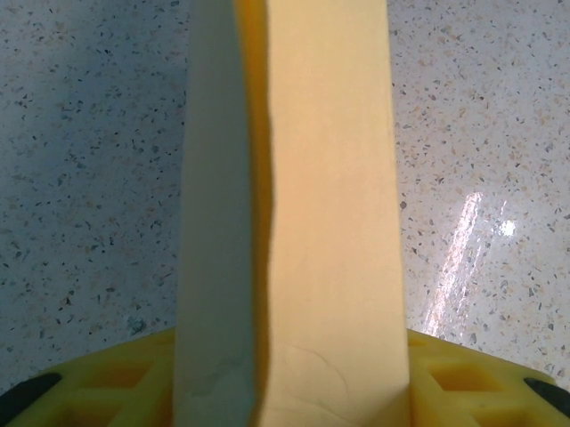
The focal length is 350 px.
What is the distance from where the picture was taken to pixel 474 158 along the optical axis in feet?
0.59

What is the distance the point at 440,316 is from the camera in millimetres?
163

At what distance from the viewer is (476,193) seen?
0.18 metres

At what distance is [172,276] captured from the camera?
0.16 meters

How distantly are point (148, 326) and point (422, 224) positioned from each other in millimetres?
138

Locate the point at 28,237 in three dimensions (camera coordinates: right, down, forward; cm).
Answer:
(-11.8, 1.1, 15.8)

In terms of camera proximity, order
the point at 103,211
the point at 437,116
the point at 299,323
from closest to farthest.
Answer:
1. the point at 299,323
2. the point at 103,211
3. the point at 437,116

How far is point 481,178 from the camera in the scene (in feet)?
0.58

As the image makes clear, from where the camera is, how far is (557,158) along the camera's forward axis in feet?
0.60

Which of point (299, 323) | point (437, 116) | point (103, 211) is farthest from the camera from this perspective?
point (437, 116)

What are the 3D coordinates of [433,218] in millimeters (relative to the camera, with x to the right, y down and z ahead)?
(74, 3, 172)

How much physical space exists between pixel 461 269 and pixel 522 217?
4.3cm

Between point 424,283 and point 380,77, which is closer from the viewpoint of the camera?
point 380,77

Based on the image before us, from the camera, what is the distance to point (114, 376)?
0.07 meters

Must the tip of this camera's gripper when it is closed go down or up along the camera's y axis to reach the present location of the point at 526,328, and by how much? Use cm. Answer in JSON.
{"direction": "down", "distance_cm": 2.1}

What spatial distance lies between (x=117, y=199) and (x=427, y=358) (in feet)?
0.49

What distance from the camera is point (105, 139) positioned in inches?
6.65

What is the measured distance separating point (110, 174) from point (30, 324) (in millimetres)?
75

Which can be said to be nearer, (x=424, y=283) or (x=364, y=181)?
(x=364, y=181)

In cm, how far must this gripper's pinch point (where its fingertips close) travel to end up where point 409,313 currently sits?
9.1

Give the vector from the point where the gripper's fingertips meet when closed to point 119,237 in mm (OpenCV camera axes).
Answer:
(-78, -23, 68)

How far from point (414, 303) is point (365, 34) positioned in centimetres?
13.4

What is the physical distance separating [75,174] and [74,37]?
7.5cm

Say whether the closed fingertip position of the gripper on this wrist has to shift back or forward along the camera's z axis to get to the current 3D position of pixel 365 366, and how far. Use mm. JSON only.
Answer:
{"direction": "back", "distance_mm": 36}

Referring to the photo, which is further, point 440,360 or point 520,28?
point 520,28

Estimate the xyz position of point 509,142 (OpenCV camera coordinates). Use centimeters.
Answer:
(11.9, -3.7, 18.2)

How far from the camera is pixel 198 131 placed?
6.3cm
